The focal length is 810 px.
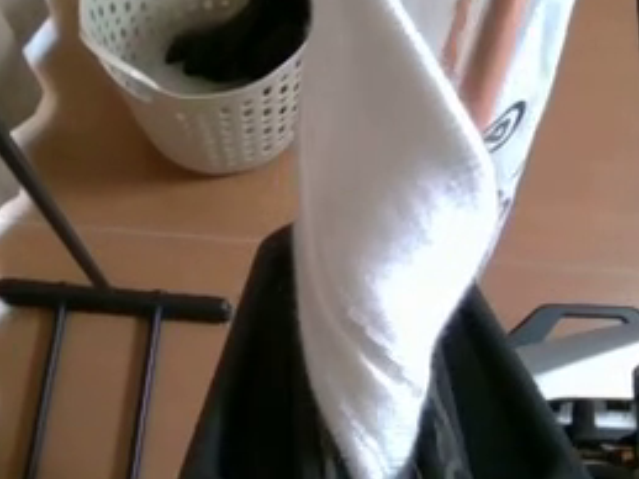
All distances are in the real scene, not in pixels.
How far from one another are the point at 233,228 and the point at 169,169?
171 mm

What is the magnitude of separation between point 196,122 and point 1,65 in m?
0.38

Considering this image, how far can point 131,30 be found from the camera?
1433 mm

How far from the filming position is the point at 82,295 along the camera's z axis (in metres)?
1.34

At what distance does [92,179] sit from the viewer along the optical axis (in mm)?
1461

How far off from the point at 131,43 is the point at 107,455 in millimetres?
720

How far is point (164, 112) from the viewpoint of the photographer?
4.086 ft

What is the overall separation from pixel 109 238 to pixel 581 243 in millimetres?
828

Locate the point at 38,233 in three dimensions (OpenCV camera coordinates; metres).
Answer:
(-0.503, -0.012, 1.418)

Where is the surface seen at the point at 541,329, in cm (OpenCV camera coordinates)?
(31.1, 12.7, 115.0)

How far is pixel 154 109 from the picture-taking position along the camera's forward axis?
4.110 feet

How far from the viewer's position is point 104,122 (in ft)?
4.94

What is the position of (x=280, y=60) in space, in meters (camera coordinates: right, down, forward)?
(-0.067, -0.286, 1.300)

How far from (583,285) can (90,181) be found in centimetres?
89.2

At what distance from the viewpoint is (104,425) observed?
1.29 metres

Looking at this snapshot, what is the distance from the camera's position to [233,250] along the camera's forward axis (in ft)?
4.57

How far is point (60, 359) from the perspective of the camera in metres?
1.33

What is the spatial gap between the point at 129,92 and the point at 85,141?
0.29 meters
